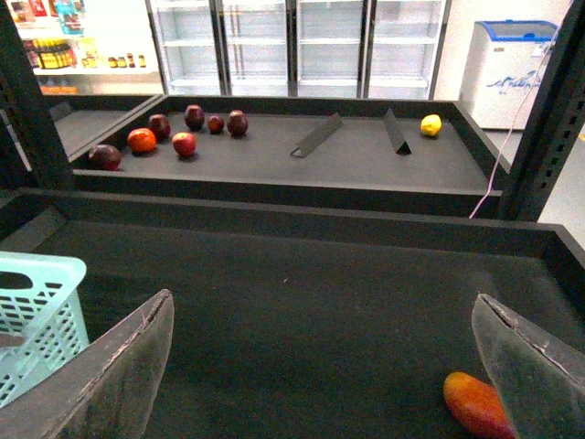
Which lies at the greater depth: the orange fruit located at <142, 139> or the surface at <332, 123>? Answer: The surface at <332, 123>
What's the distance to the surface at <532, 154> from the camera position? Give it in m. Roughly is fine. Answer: 0.70 m
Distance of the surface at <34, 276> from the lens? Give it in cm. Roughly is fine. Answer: 48 cm
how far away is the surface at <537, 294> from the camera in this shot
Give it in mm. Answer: 672 mm
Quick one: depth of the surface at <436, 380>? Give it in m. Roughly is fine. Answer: 0.53 m
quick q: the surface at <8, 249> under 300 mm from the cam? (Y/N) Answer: N
